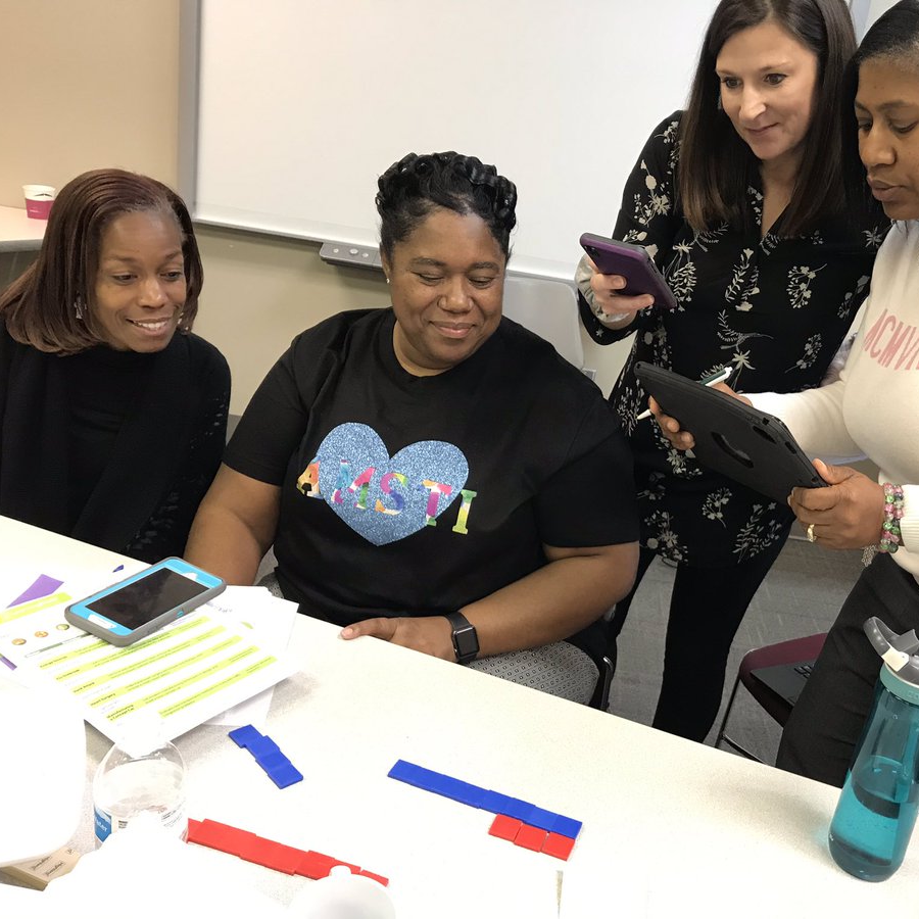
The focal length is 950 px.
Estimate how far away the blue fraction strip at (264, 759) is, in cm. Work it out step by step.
Endpoints: (240, 727), (295, 784)
Actual size ≈ 8.3 cm
Size in the image = √((295 − 240)² + (784 − 727)²) = 79 px
Depth = focal length × actual size ÷ size in the image = 950 × 8.3 ÷ 79 = 99.8 cm
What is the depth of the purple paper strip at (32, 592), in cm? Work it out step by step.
Endpoints: (8, 606), (63, 582)
Actual size ≈ 7.6 cm
Size in the image = √((63 − 8)² + (606 − 582)²) = 60 px
Depth = focal length × actual size ÷ size in the image = 950 × 7.6 ÷ 60 = 120.3 cm
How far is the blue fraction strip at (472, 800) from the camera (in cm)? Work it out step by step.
Endpoints: (390, 768), (579, 830)
Actual size ≈ 20.3 cm
Size in the image = √((579 − 390)² + (830 − 768)²) = 199 px
Depth = focal length × actual size ÷ size in the image = 950 × 20.3 ÷ 199 = 96.9 cm
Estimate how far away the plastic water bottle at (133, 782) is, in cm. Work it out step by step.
Endpoints: (157, 719), (98, 845)
Actual size ≈ 13.1 cm
Size in the image = √((157 − 98)² + (845 − 719)²) = 139 px
Depth = focal length × actual size ÷ size in the image = 950 × 13.1 ÷ 139 = 89.5 cm
